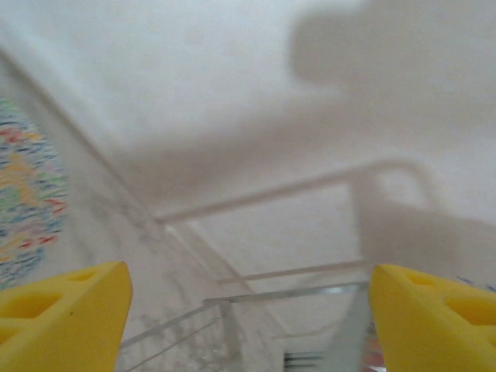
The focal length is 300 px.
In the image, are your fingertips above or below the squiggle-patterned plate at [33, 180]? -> Below.
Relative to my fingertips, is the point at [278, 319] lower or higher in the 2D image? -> Lower.
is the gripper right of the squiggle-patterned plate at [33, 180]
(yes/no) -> Yes.
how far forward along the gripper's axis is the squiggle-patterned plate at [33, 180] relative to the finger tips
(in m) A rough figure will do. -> 0.27 meters.
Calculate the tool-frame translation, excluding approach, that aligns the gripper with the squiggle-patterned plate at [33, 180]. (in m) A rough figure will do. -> 0.28 meters left and 0.11 meters down.
